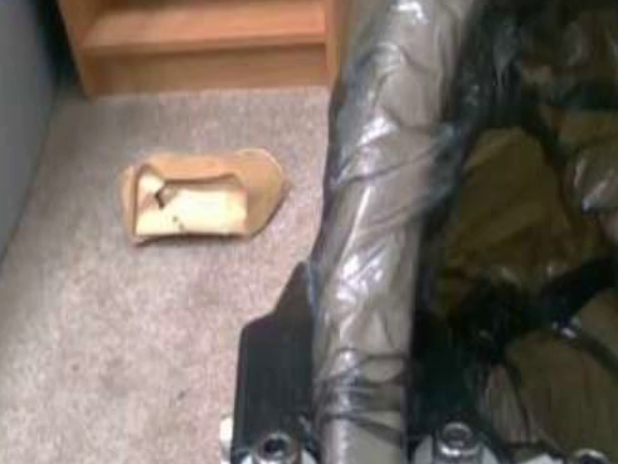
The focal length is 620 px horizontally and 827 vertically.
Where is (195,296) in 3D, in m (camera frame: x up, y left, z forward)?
(-0.057, 0.129, 0.713)

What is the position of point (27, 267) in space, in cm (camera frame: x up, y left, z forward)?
(-3.4, 35.0, 76.6)

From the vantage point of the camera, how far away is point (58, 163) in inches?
35.06

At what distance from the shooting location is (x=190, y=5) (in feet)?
3.334

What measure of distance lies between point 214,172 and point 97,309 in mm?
185

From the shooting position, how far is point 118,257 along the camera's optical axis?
2.506 feet

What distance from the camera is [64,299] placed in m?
0.727

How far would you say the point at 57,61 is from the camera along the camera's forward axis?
0.993 metres

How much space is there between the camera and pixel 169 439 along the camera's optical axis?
1.959ft

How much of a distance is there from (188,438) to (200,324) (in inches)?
4.56

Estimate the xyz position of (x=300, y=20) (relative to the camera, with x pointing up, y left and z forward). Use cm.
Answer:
(23.2, 1.3, 94.9)

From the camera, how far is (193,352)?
26.11 inches

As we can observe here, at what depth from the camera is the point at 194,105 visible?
3.123 feet

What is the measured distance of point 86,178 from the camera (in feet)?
2.842
